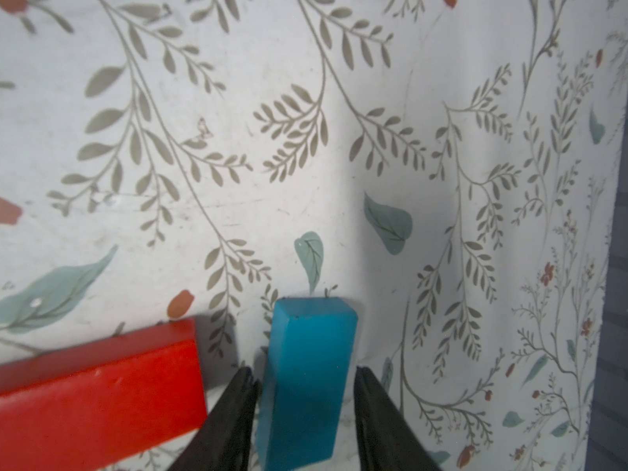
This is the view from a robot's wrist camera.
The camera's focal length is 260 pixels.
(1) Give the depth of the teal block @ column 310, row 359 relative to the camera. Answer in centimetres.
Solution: Roughly 9.6cm
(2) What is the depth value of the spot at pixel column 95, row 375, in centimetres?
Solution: Roughly 6.9cm
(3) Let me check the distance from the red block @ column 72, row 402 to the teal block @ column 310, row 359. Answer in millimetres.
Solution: Roughly 68mm
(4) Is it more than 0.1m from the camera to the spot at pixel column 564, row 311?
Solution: Yes
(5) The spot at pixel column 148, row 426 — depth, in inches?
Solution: Roughly 3.0in
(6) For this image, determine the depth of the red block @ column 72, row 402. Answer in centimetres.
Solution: Roughly 6.8cm
